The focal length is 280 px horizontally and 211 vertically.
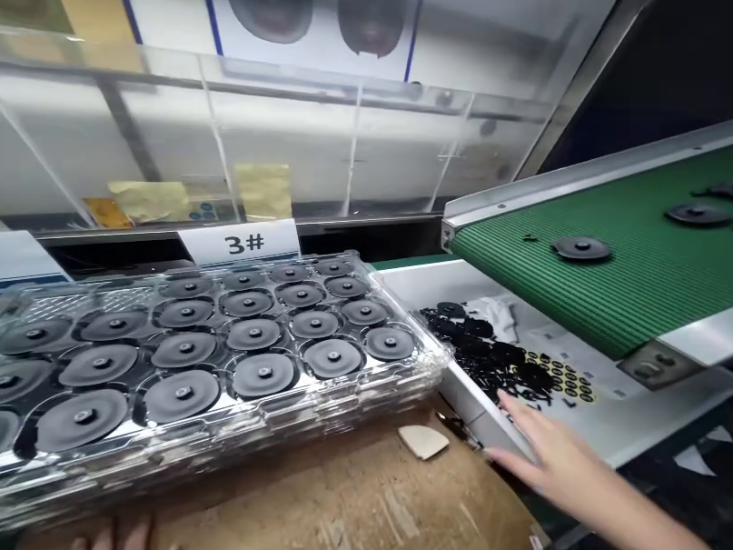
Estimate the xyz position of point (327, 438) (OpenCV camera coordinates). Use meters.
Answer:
(-0.051, 0.290, 0.355)

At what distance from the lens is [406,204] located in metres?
0.673

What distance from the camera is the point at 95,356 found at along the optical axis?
28.7cm

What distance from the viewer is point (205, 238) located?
54.2 centimetres

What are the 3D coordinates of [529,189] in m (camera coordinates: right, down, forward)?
(0.295, -0.203, 0.527)

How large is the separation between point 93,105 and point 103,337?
1.261 feet

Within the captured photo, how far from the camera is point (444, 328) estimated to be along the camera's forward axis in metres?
0.541

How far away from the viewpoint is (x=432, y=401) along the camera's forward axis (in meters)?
0.415

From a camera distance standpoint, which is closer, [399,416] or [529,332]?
[399,416]

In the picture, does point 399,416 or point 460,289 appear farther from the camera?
point 460,289

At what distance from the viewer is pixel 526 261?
1.266 feet

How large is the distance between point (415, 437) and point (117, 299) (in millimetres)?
486

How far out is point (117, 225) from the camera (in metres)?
0.488

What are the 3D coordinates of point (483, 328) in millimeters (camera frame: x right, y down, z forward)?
(246, 150, 582)

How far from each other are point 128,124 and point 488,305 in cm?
74.6

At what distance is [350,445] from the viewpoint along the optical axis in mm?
353

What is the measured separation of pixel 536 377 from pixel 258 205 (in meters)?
0.649

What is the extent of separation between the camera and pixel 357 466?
1.087 ft

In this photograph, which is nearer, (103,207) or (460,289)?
(103,207)

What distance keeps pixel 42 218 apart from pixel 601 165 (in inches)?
37.76

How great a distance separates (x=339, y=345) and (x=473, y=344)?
318 mm
